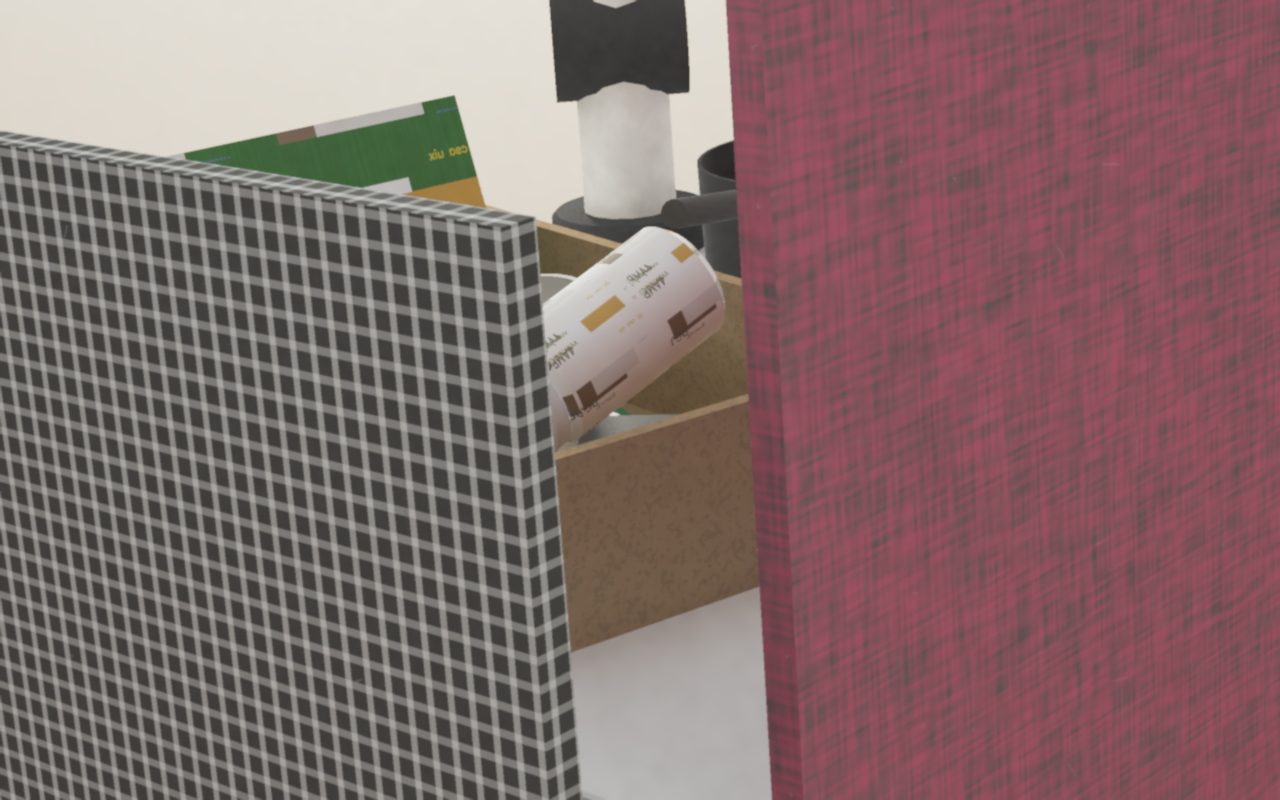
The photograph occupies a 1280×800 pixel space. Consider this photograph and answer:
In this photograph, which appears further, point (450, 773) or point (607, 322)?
point (607, 322)

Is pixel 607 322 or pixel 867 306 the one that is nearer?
pixel 867 306

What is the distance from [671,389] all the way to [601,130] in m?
0.474

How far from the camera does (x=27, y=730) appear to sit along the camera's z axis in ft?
4.955

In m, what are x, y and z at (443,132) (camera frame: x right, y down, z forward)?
(-0.144, -0.196, 2.108)

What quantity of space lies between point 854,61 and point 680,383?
746 millimetres

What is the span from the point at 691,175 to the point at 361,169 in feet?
9.163

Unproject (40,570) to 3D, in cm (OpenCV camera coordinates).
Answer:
(-30.4, 8.6, 146.0)

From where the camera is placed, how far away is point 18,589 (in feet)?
4.850

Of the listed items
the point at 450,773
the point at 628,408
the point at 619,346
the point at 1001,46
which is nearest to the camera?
the point at 450,773

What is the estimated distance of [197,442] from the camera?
1342 millimetres

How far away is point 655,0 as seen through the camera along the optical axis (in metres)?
2.442

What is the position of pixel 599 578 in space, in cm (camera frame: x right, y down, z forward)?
(-2.4, 10.5, 168.9)

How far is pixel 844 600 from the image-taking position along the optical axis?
138.7cm

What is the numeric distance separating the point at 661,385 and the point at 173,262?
793 mm

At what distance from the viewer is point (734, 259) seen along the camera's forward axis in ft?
7.527

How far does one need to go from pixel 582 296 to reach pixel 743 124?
49.0 cm

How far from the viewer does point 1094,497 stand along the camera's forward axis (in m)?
1.546

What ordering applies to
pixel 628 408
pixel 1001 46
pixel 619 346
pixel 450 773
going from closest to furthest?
pixel 450 773, pixel 1001 46, pixel 619 346, pixel 628 408

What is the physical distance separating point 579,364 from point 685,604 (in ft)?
0.521

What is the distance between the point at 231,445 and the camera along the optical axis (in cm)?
132.5

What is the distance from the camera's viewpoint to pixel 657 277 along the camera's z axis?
5.845ft
